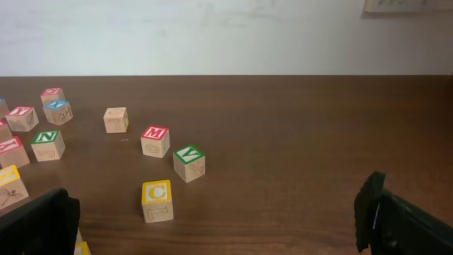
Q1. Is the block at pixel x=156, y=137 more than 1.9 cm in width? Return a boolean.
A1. True

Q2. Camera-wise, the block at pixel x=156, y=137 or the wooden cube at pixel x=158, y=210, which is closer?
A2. The wooden cube.

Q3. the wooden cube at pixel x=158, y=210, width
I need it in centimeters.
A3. 3.0 cm.

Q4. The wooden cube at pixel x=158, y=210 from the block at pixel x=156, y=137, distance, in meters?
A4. 0.111 m.

